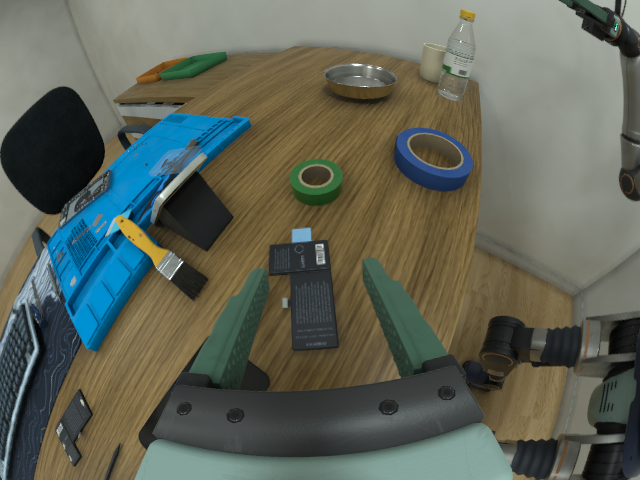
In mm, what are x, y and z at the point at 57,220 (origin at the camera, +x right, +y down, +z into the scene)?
(-2573, -191, 1405)

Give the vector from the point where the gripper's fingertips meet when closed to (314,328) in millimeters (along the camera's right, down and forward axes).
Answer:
(-1, 52, 34)

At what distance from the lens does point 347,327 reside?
0.204m

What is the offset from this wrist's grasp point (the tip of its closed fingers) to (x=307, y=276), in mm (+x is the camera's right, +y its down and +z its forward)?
(-8, 10, 61)

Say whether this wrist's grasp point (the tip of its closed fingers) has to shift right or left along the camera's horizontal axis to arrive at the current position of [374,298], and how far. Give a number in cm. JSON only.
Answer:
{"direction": "right", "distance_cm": 3.3}

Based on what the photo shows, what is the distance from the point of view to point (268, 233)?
261 mm

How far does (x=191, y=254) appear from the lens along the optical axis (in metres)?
0.252

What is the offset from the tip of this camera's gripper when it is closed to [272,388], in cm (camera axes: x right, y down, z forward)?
(-3.6, 10.1, 1.1)

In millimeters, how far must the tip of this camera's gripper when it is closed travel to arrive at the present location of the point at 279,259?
81

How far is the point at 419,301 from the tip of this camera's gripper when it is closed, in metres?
0.112

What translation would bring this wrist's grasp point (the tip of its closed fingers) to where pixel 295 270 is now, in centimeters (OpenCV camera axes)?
(-2.0, 0.5, 6.5)

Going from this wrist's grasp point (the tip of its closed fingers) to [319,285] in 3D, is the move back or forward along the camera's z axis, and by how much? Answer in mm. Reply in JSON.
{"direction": "forward", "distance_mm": 55}

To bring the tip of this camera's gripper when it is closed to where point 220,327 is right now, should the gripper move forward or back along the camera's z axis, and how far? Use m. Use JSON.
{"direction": "back", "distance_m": 0.067}

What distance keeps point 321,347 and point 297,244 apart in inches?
4.10

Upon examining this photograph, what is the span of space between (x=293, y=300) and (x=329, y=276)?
0.131 ft

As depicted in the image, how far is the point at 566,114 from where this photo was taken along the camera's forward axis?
0.412 meters

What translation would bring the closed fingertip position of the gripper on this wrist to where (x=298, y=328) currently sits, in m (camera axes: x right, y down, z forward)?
(-0.015, 0.052, 0.035)

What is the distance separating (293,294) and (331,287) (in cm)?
3.5

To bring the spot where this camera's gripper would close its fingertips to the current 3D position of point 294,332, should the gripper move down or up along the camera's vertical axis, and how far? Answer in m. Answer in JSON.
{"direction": "down", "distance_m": 0.056}

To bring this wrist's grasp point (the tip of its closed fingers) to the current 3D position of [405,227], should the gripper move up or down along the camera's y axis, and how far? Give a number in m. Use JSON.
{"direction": "up", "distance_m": 0.037}
